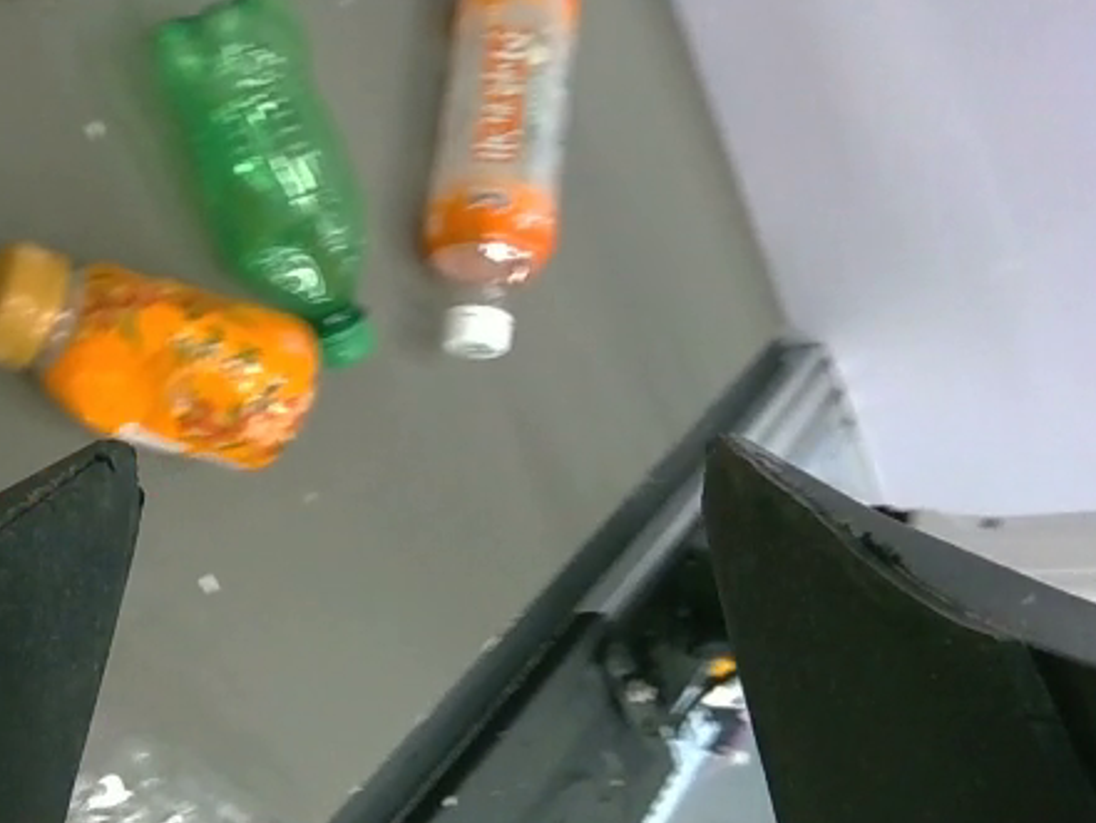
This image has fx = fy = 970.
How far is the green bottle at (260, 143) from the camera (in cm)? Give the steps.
True size: about 15.4 cm
Edges: (212, 7), (338, 364)
Apparent size = sqrt((338 - 212)^2 + (364 - 7)^2) = 379 px
Distance = focal length * true size / apparent size = 970 * 15.4 / 379 = 39.4 cm
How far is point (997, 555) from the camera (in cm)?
44.9
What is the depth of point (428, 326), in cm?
49.9
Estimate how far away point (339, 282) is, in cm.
41.1
